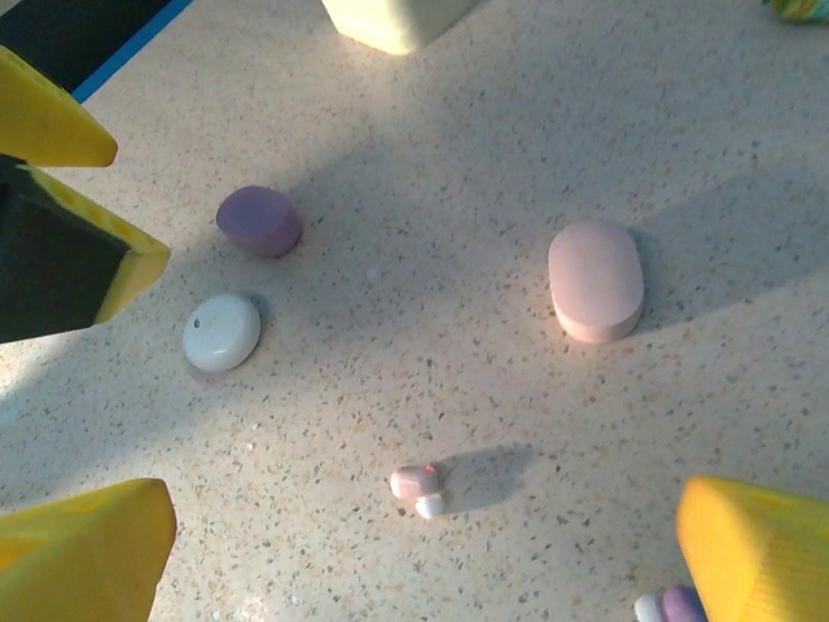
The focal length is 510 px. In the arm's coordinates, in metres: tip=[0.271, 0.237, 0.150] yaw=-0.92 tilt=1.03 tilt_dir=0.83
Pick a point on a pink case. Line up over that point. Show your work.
Pink case: at (596, 281)
Spot straight below the gripper: (522, 569)
Error right in the picture ≈ 0.050 m
Error up in the picture ≈ 0.113 m
Picture right, in the arm's axes = (cos(yaw), sin(yaw)) = (cos(-0.92), sin(-0.92)) = (0.606, -0.796)
Picture up, in the arm's axes = (-sin(yaw), cos(yaw)) = (0.796, 0.606)
Move = error right × picture right + error up × picture up = 0.050 × (0.606, -0.796) + 0.113 × (0.796, 0.606) = (0.120, 0.029) m
Target = tip + move = (0.271, 0.237) + (0.120, 0.029) = (0.391, 0.266) m
Distance to move = √(0.120² + 0.029²) = 0.123 m
Lined up already (within 0.02 m)? 0.123 ≥ 0.02, so no
